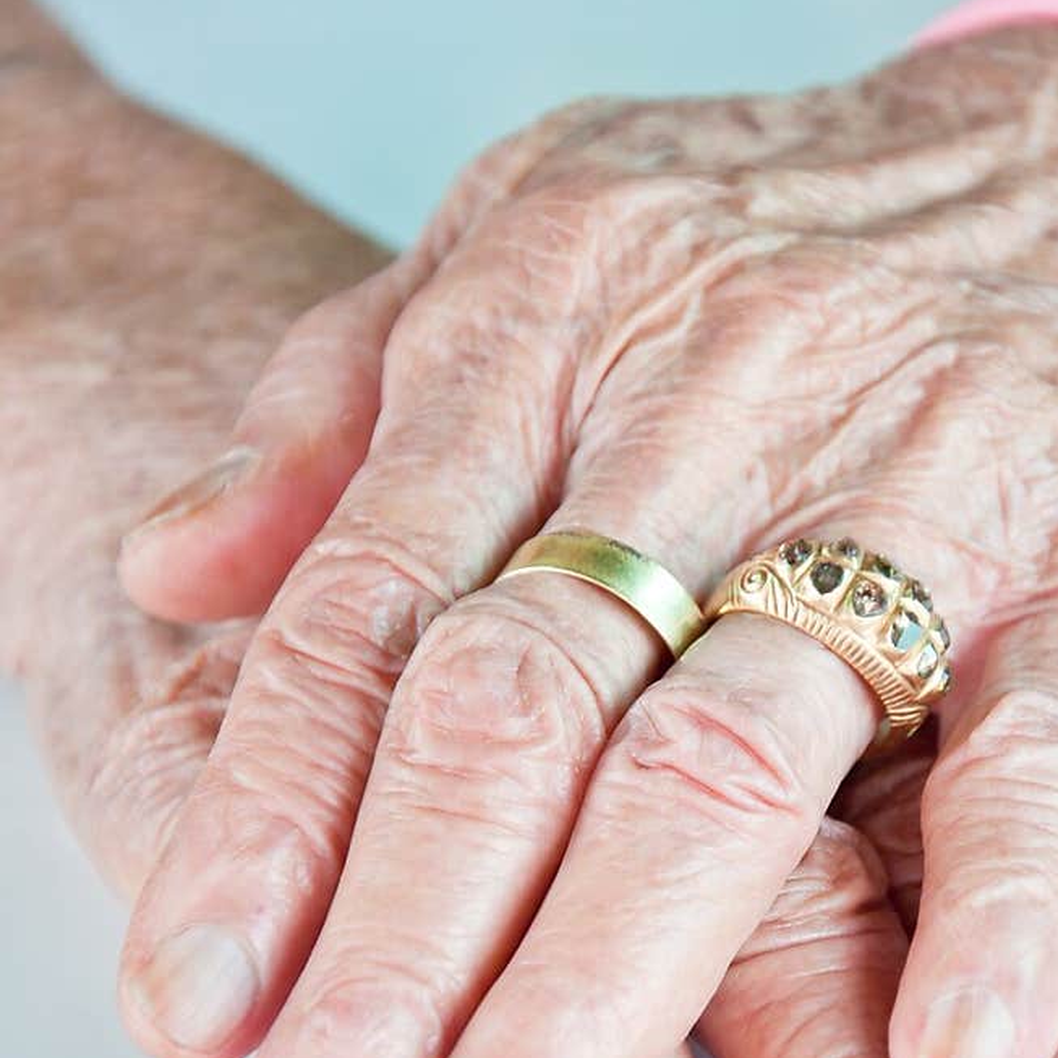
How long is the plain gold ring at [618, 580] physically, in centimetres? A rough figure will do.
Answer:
2 centimeters
